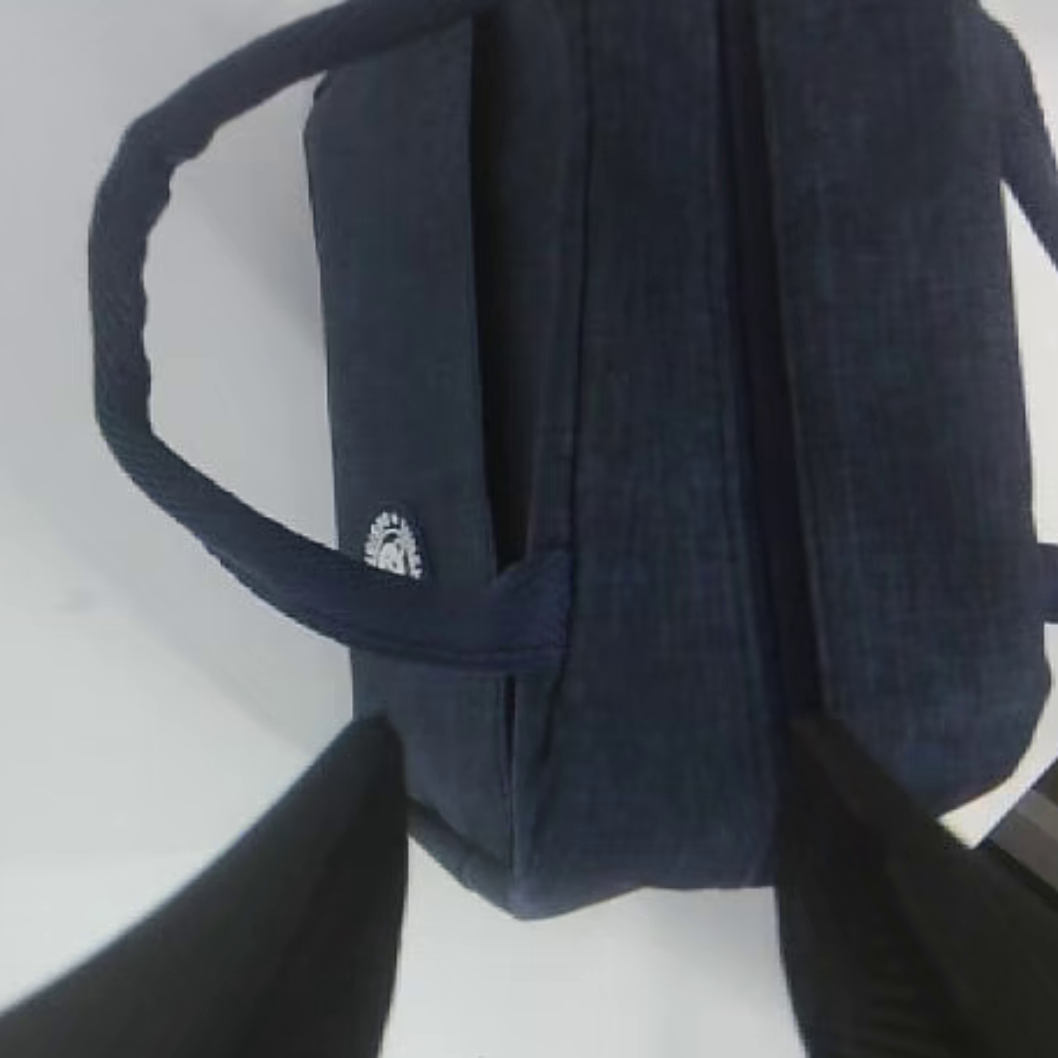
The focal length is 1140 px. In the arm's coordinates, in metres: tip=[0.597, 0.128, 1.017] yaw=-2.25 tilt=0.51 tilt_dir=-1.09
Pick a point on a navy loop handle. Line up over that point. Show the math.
Navy loop handle: at (504, 627)
Where the gripper would land: (492, 743)
Gap right in the picture ≈ 0.001 m
Gap up in the picture ≈ 0.020 m
Picture right, in the arm's axes = (cos(yaw), sin(yaw)) = (cos(-2.25), sin(-2.25)) = (-0.628, -0.778)
Picture up, in the arm's axes = (-sin(yaw), cos(yaw)) = (0.778, -0.628)
Move = gap right × picture right + gap up × picture up = 0.001 × (-0.628, -0.778) + 0.020 × (0.778, -0.628) = (0.015, -0.013) m
Target = tip + move = (0.597, 0.128) + (0.015, -0.013) = (0.612, 0.115) m
Distance to move = √(0.015² + (-0.013)²) = 0.01985 m
Lined up to begin with (within 0.02 m)? 0.01985 < 0.02, so yes
